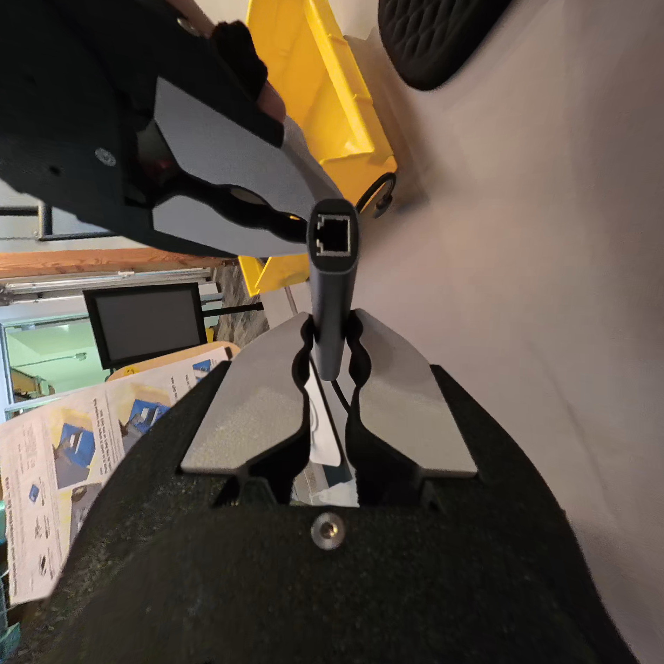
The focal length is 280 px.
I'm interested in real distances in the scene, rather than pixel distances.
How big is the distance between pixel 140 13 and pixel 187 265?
324.4 cm

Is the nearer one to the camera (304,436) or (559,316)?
(304,436)

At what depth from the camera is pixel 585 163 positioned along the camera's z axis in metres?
0.179

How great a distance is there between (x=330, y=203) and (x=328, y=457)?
55.9 cm

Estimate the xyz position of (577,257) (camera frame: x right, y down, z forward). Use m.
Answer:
(0.165, -0.050, 0.190)

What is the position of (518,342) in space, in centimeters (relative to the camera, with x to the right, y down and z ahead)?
(15.2, 0.9, 23.2)

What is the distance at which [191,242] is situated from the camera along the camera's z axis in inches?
5.61

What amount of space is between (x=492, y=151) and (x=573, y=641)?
275 millimetres

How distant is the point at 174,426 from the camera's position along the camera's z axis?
0.235 ft

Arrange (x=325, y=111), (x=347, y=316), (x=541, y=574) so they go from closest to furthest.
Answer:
(x=541, y=574), (x=347, y=316), (x=325, y=111)

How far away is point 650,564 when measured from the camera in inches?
7.34

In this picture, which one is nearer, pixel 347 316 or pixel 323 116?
pixel 347 316

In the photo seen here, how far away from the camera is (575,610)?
0.044m

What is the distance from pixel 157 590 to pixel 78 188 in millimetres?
142

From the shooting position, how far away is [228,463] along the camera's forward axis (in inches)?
2.50

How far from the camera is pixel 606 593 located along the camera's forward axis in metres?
0.210

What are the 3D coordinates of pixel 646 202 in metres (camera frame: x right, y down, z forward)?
(0.178, -0.073, 0.161)

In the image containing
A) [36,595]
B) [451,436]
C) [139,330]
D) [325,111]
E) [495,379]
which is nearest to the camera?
[451,436]

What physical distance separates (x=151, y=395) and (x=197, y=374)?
7.8 centimetres

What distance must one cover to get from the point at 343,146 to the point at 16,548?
2.573 ft

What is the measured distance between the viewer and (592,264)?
18.5 cm

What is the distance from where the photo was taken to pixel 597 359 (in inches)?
7.53

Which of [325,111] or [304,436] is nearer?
[304,436]
